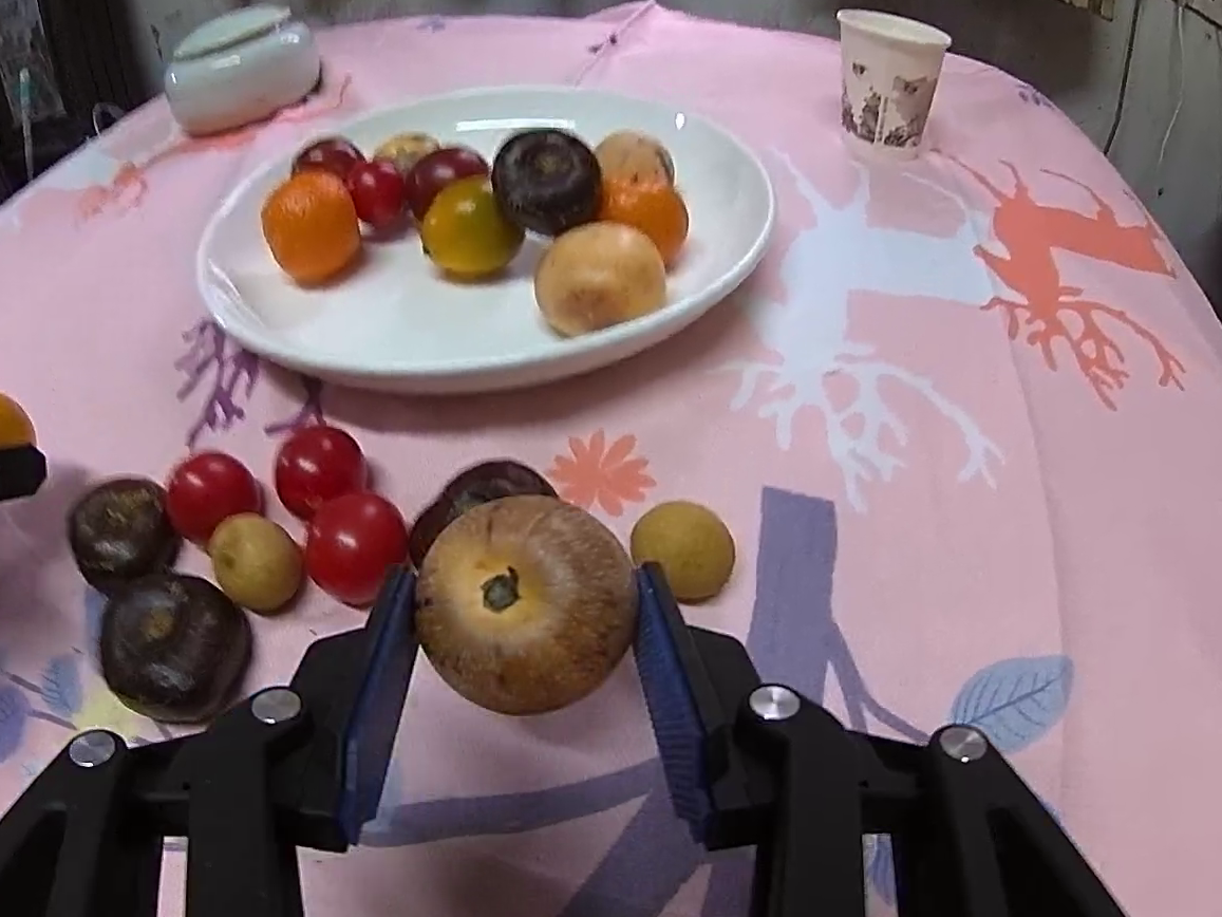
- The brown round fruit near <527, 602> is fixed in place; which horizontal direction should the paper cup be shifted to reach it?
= left
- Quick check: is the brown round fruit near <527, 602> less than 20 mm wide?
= no
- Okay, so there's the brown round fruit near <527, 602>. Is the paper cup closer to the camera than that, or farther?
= farther
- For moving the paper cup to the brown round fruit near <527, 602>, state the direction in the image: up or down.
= down
